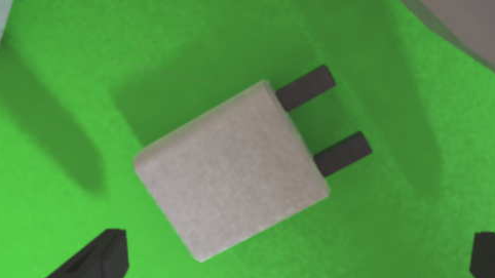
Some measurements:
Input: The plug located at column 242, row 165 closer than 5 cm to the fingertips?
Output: yes
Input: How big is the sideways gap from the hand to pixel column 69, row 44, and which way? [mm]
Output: 66 mm to the left
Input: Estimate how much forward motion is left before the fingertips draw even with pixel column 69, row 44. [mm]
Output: 15 mm
